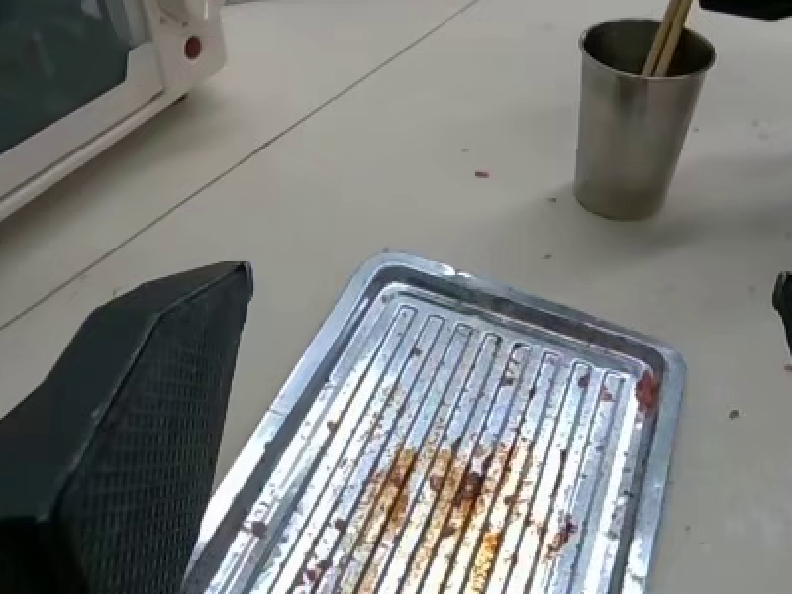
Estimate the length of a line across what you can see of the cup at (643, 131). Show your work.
Actual size ≈ 9.4 cm
Opposite edges: (640, 218), (648, 20)
Apparent size = √((648 − 640)² + (218 − 20)²) = 198 px
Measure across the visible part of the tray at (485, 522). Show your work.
Actual size ≈ 14.0 cm
Opposite edges: (226, 478), (649, 551)
Apparent size = √((649 − 226)² + (551 − 478)²) = 429 px
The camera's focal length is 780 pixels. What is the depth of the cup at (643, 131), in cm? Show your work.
Distance from the camera = focal length × actual size ÷ apparent size = 780 × 9.4 ÷ 198 = 37.0 cm
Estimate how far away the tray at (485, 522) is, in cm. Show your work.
Distance from the camera = focal length × actual size ÷ apparent size = 780 × 14.0 ÷ 429 = 25.5 cm
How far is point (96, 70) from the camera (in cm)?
36.0
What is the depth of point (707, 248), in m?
0.360
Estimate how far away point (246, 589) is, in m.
0.231
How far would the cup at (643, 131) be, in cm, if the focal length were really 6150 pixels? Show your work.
Distance from the camera = focal length × actual size ÷ apparent size = 6150 × 9.4 ÷ 198 = 292.0 cm
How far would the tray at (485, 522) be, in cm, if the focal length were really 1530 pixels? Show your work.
Distance from the camera = focal length × actual size ÷ apparent size = 1530 × 14.0 ÷ 429 = 49.9 cm
